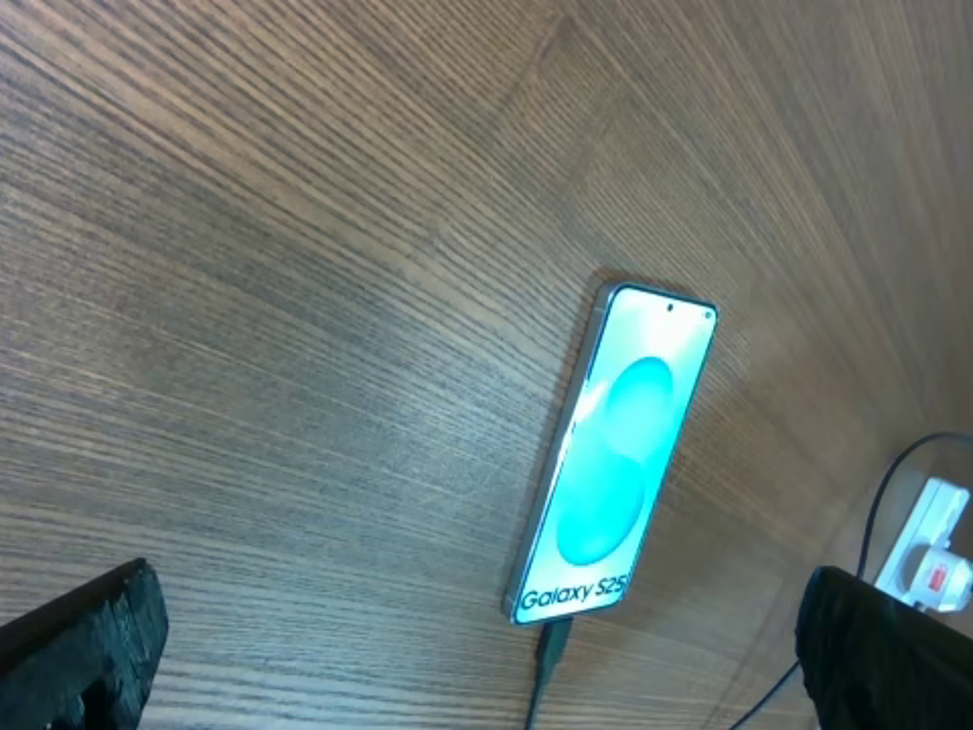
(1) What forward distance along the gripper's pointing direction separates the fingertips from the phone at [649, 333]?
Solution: ~16.6 cm.
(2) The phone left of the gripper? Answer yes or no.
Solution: No.
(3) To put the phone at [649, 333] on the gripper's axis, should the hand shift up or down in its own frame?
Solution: Down.
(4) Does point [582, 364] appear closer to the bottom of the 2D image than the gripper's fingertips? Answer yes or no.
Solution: No.
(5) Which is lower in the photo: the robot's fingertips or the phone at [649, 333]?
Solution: The robot's fingertips.
